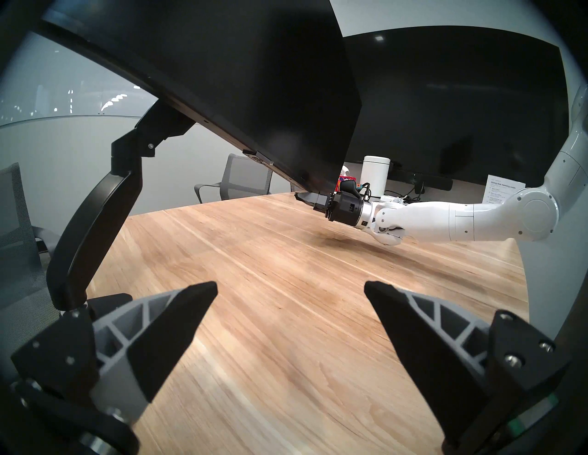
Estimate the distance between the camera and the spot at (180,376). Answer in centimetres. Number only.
22.2
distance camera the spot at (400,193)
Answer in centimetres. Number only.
153.8
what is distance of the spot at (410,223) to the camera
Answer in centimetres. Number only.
50.3
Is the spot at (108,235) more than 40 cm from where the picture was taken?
No
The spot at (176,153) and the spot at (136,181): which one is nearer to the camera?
spot at (136,181)
